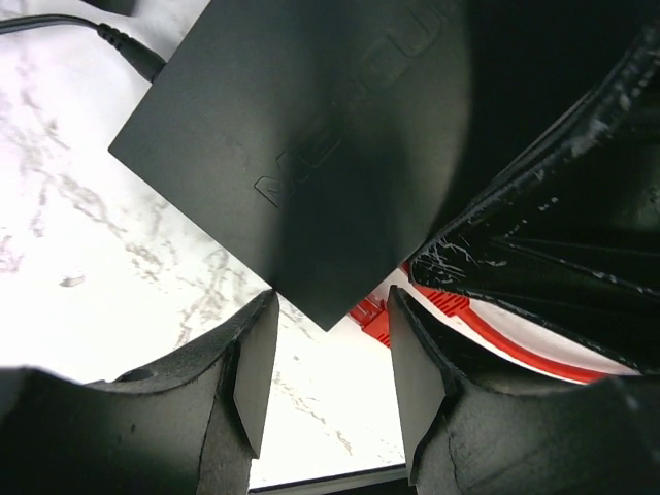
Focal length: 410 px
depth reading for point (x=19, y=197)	16.6 cm
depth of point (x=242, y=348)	9.3 cm
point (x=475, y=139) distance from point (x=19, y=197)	18.0 cm
